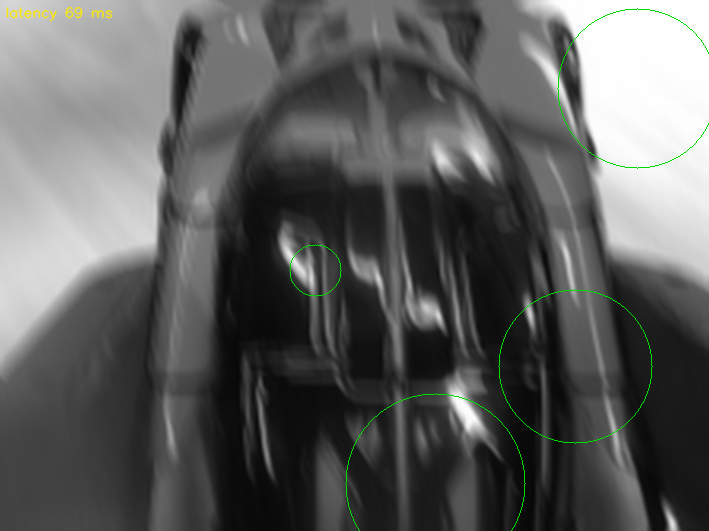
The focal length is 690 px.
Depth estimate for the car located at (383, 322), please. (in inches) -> 3.0
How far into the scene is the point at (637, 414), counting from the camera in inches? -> 3.3
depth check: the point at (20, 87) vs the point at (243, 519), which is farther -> point at (20, 87)
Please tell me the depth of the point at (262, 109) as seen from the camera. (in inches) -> 3.6
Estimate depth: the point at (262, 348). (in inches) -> 3.0
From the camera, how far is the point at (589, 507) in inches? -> 3.0
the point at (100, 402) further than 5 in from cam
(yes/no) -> no
